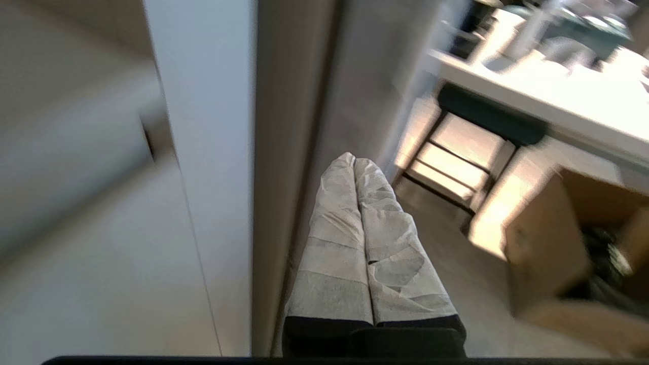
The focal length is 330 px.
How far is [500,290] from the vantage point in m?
1.35

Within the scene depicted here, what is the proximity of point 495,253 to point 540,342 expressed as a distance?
1.226 ft

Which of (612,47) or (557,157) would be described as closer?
(612,47)

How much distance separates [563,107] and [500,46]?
249mm

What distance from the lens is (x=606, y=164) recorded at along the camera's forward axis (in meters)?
1.98

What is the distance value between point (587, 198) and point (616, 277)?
29.3 cm

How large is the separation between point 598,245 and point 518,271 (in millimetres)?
306

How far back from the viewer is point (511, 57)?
87.0cm

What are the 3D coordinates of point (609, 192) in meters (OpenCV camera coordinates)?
(1.074, 0.021, 1.219)

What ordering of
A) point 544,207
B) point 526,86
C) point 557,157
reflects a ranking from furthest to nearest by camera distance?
point 557,157
point 544,207
point 526,86

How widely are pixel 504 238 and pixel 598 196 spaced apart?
398 millimetres

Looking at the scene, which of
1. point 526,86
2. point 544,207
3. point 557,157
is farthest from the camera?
point 557,157

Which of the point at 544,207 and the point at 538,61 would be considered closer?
the point at 538,61

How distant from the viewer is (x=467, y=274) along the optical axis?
1.37 metres

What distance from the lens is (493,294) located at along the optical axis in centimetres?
133.1

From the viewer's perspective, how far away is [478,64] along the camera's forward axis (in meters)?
0.85

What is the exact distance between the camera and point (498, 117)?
116.9 centimetres

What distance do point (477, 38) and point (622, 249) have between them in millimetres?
1014

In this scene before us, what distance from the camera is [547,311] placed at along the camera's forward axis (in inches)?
43.50

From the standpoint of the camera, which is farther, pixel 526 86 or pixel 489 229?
pixel 489 229

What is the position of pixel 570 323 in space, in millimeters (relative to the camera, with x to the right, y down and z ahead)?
(838, 458, 1099)

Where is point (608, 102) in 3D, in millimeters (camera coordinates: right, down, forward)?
(711, -210, 811)

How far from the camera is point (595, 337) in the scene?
3.634ft
